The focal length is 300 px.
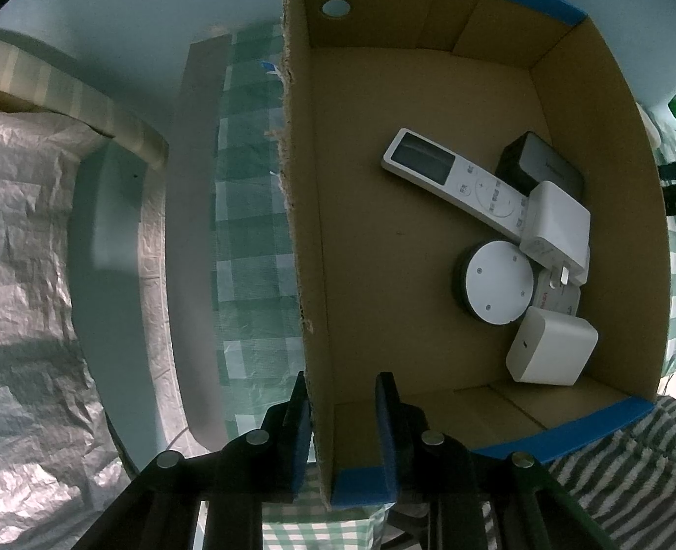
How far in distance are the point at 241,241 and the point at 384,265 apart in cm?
10.0

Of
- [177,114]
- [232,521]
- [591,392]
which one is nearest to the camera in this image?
[232,521]

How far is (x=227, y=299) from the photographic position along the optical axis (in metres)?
0.21

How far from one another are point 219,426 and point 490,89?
35.5 centimetres

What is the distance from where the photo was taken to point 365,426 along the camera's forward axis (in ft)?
0.54

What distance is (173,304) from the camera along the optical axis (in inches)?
8.16

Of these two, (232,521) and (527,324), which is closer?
(232,521)

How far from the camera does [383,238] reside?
0.640ft

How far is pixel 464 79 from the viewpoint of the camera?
193mm

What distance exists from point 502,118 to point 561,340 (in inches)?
6.86

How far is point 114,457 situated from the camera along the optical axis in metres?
0.21

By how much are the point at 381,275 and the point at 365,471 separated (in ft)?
0.39

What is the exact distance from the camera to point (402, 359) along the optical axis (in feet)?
0.64

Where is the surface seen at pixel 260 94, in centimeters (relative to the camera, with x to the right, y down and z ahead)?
(-6.2, -14.7, 20.6)

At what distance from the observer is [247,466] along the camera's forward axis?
0.06 metres

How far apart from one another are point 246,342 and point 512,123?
27.0 centimetres

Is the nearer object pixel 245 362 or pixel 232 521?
pixel 232 521

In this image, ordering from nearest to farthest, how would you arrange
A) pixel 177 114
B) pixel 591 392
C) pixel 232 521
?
1. pixel 232 521
2. pixel 591 392
3. pixel 177 114

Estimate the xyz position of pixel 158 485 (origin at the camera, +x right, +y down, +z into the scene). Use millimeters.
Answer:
(-45, 50, 51)

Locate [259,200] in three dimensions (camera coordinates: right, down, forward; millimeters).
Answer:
(-56, -54, 205)

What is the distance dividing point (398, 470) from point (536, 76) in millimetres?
308

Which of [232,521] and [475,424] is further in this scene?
[475,424]

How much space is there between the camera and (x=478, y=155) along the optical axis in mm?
195
